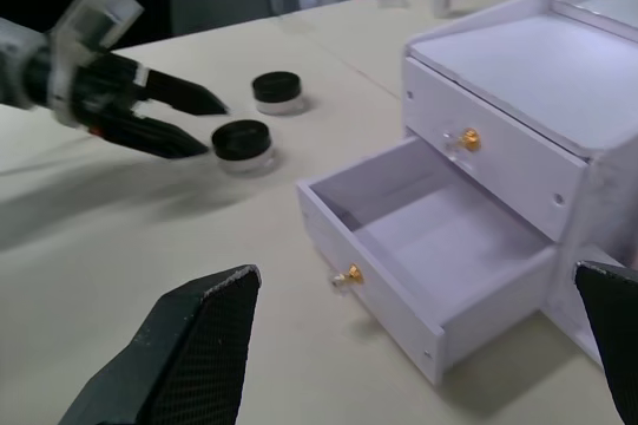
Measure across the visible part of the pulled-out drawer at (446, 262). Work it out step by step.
Physical span ≈ 14.7 cm
Opposite edges: (357, 163), (505, 328)
Apparent span = √((505 − 357)² + (328 − 163)²) = 222 px
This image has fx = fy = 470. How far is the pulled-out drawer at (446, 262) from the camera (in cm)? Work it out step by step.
Depth = focal length × physical span ÷ apparent span = 470 × 14.7 ÷ 222 = 31.1 cm
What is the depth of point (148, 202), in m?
0.387
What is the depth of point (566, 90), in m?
0.257
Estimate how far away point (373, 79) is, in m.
0.559
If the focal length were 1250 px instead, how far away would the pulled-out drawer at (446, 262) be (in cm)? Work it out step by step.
Depth = focal length × physical span ÷ apparent span = 1250 × 14.7 ÷ 222 = 82.8 cm
